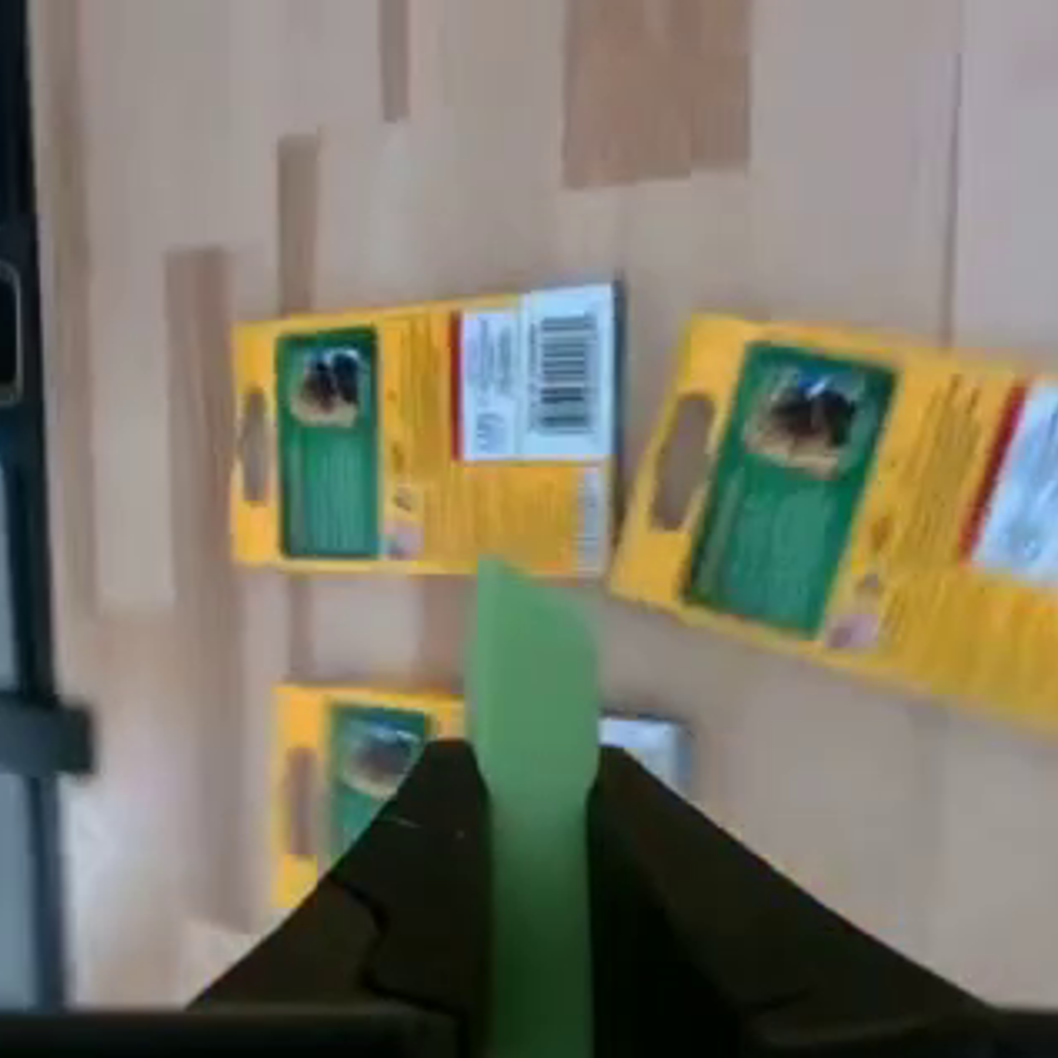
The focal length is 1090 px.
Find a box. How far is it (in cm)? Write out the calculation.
Location: (939, 522)
Edges: (884, 681), (980, 358)
Span in the image = sqrt((980 - 884)^2 + (681 - 358)^2) = 337 px
True span: about 7.1 cm
Depth = focal length * true span / span in the image = 1090 * 7.1 / 337 = 23.0 cm
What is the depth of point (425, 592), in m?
0.300
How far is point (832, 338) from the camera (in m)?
0.236
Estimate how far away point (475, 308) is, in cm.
27.5
